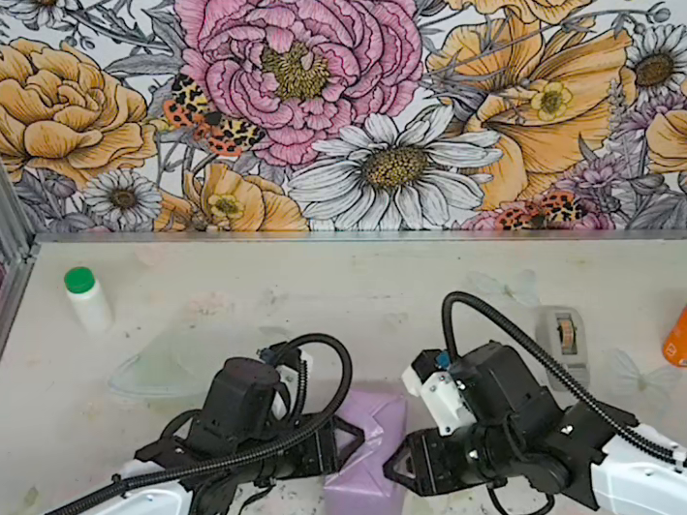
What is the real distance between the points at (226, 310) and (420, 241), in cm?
36.2
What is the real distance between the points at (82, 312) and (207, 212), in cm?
28.9
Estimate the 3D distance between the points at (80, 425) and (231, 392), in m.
0.43
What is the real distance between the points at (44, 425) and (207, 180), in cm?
45.5
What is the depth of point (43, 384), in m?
1.06
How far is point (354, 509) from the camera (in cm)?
82.1
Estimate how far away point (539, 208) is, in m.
1.26
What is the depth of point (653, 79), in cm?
107.5
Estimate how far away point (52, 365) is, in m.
1.08
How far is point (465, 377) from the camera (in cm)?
67.2
